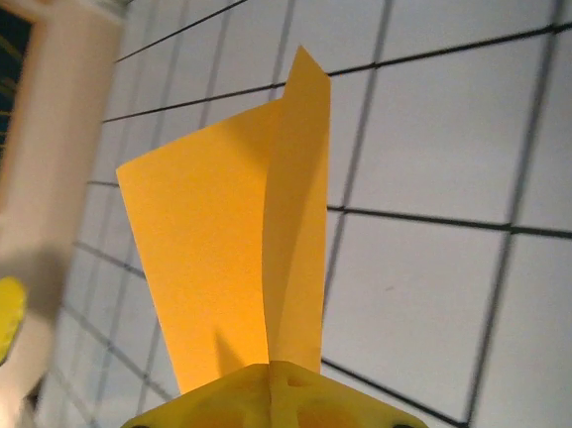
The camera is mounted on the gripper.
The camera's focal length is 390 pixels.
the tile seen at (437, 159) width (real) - 93 mm
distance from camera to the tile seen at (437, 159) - 222 mm
